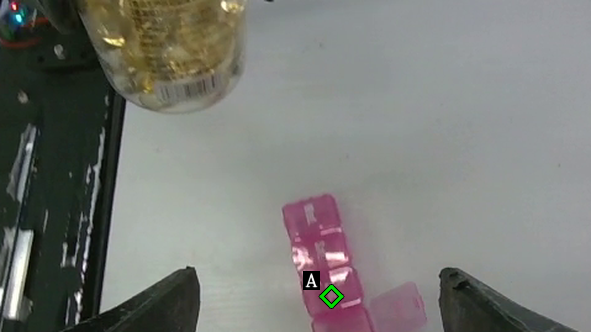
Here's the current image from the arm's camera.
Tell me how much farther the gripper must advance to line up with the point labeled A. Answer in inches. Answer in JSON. {"value_in": 3.3}
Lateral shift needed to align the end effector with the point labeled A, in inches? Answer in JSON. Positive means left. {"left_in": -0.3}
